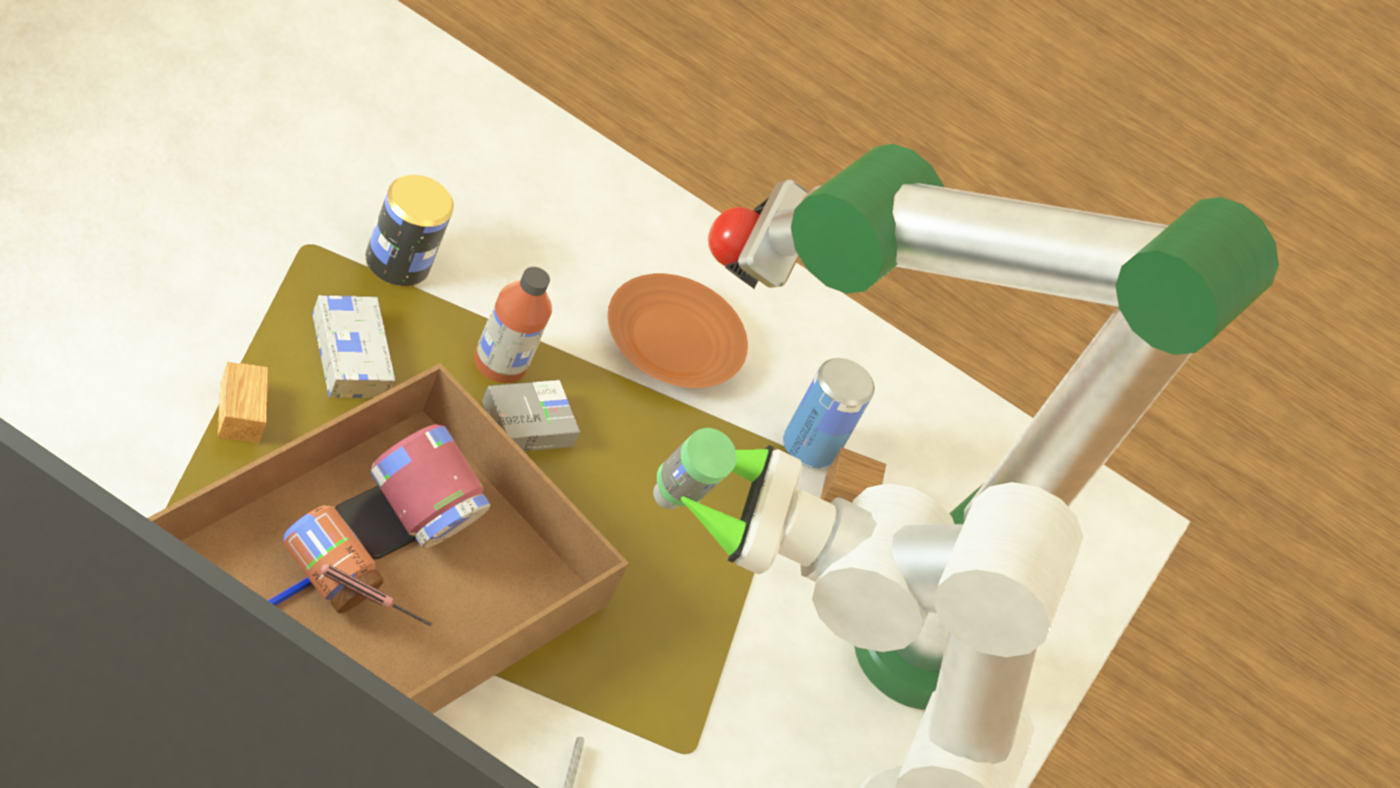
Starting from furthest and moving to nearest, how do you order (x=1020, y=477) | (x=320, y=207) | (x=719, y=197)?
(x=719, y=197)
(x=320, y=207)
(x=1020, y=477)

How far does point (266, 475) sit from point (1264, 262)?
1.021m

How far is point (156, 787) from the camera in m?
2.840

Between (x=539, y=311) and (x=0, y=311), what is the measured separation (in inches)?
22.02

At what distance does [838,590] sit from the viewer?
296.3cm

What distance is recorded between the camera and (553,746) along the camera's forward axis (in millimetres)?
3140

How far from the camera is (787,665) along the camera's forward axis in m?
3.300

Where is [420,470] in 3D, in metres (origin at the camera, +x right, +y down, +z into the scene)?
(-0.281, 0.077, 3.173)

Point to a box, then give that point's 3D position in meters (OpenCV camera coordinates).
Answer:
(353, 346), at (-0.367, -0.050, 3.339)

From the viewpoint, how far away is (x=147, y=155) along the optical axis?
3462mm

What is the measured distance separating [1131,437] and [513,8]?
3.824 feet

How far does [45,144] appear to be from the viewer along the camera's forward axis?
11.237 feet

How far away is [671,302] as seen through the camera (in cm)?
356.6

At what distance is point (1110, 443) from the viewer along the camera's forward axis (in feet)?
9.894

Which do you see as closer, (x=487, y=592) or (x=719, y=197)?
(x=487, y=592)

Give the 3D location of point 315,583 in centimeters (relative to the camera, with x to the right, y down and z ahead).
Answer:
(-38.1, 18.8, 312.7)

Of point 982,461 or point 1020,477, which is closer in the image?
point 1020,477

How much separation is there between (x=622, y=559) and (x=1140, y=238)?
2.199 ft
